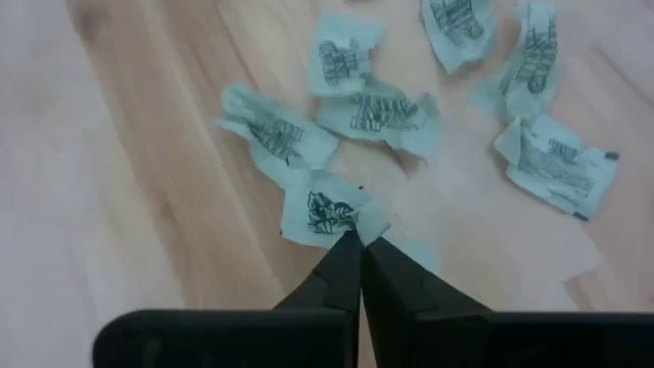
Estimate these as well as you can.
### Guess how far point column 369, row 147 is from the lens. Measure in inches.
Approximately 6 inches.

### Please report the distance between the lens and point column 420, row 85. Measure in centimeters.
Approximately 16 centimeters.

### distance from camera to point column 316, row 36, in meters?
Approximately 0.17 meters.

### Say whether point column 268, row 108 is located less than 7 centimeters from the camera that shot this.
No.

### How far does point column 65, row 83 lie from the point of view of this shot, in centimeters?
Approximately 18 centimeters.

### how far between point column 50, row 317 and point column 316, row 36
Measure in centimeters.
Approximately 19 centimeters.

